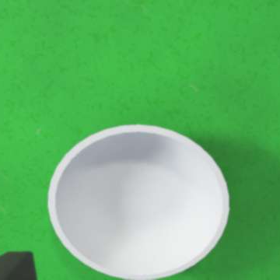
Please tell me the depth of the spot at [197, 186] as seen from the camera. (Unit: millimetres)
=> Estimated at 214 millimetres.
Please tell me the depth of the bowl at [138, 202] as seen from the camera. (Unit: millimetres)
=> Estimated at 223 millimetres.
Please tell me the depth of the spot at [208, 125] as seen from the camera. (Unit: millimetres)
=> Estimated at 209 millimetres.
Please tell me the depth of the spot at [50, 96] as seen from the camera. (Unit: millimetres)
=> Estimated at 207 millimetres.
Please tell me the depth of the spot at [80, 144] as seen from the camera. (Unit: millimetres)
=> Estimated at 193 millimetres.
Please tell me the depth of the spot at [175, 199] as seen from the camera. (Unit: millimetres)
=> Estimated at 221 millimetres.
